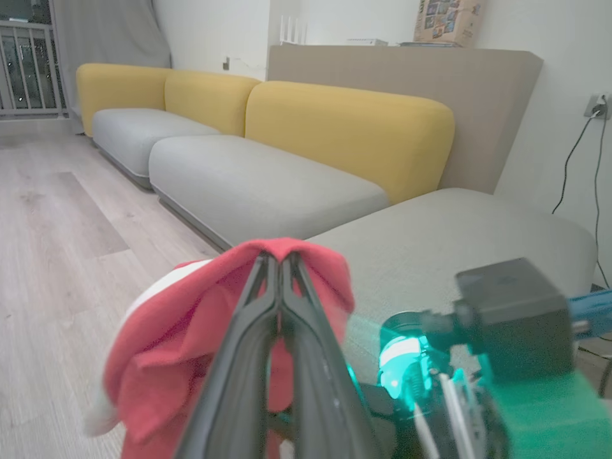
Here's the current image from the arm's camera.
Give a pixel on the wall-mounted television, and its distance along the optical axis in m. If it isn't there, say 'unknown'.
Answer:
unknown
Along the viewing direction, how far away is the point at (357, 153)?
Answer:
approx. 1.40 m
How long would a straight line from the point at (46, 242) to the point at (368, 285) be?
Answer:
approx. 1.33 m
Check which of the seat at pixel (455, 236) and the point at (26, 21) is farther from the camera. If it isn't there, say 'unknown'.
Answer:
the point at (26, 21)
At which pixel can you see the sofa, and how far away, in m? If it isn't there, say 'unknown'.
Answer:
(327, 121), 1.49 m
